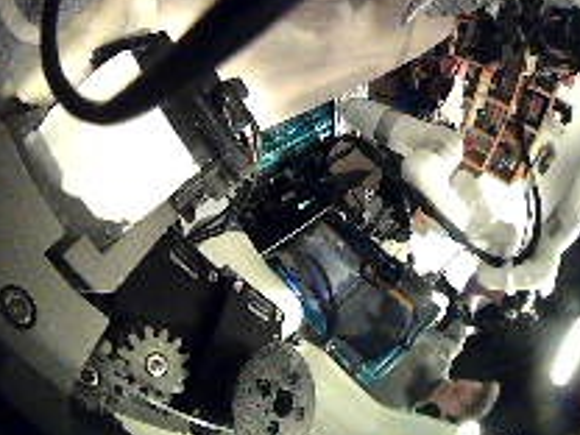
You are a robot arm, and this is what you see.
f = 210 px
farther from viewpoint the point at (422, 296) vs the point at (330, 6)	The point at (422, 296)
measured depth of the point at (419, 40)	38.6 cm
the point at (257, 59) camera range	22.5 cm
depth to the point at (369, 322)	72.8 cm
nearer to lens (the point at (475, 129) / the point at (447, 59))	The point at (447, 59)
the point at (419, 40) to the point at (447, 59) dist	127.9 cm
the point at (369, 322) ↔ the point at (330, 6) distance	89.3 cm
